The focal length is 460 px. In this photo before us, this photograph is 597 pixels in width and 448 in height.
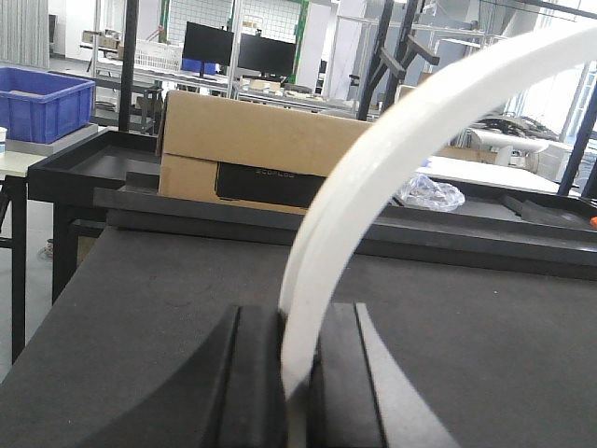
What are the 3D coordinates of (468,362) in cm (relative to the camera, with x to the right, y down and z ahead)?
(27.4, 24.1, 70.2)

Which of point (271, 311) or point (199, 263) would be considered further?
point (199, 263)

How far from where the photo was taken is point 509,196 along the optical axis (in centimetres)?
210.1

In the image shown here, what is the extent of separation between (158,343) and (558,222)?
1.750m

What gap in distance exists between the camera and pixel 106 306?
2.230ft

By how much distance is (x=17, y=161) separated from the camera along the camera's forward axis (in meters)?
1.283

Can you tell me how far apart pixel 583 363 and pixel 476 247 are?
0.331 metres

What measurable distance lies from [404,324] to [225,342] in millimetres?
740

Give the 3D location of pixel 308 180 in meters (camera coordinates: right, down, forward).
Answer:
(0.044, -0.049, 0.967)

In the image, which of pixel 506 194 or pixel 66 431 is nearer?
pixel 66 431

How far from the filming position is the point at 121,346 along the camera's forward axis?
60.3cm

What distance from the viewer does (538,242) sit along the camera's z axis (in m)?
1.238

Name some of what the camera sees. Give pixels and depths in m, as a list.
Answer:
- white curved PVC pipe (374, 159): 0.084 m
- blue plastic bin (43, 103): 1.351 m

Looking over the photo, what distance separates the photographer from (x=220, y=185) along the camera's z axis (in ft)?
3.088

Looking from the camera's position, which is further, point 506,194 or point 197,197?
point 506,194

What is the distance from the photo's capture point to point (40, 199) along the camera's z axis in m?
1.236

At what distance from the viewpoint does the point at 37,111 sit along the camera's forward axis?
1353 mm

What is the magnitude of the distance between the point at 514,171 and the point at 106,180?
226.5 cm
